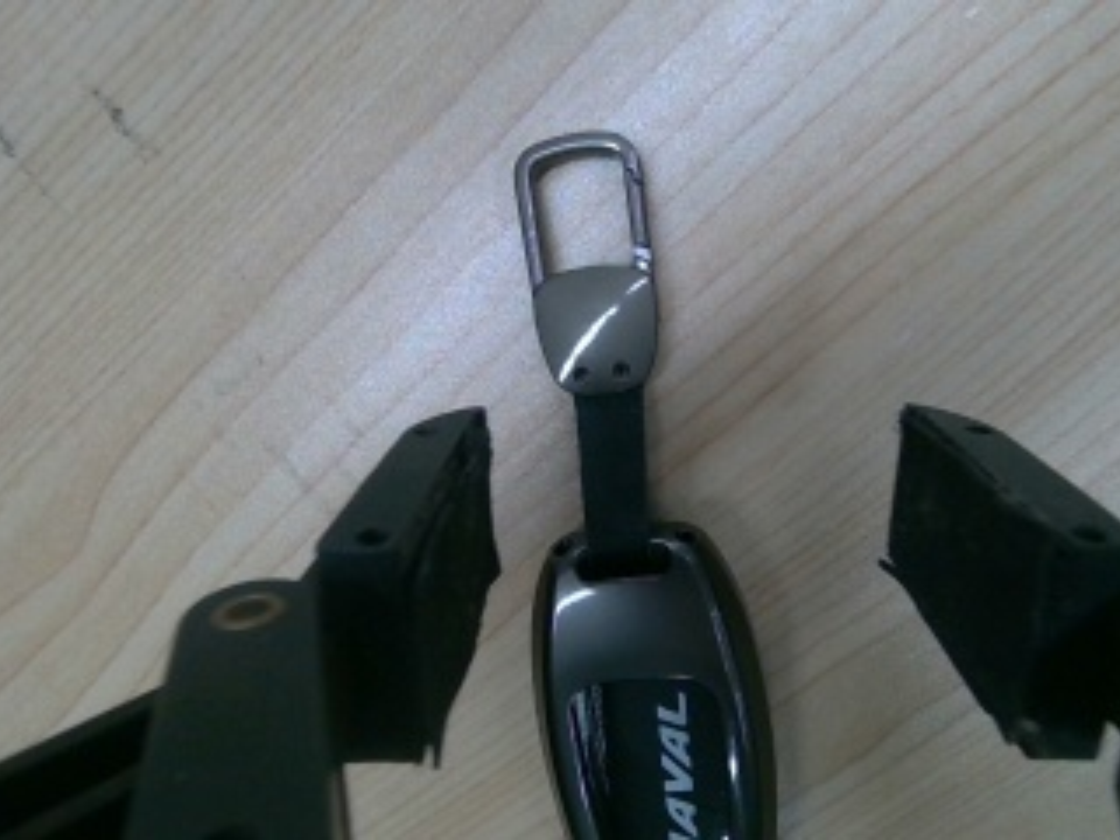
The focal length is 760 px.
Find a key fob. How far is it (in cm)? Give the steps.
Location: (656, 712)
Opposite edges: (541, 700), (760, 676)
Size in the image = sqrt((760 - 541)^2 + (700 - 676)^2) = 220 px
True size ≈ 3.9 cm
Distance = focal length * true size / size in the image = 760 * 3.9 / 220 = 13.5 cm
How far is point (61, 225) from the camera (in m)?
0.143
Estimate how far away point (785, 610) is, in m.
0.143
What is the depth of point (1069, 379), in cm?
12.8
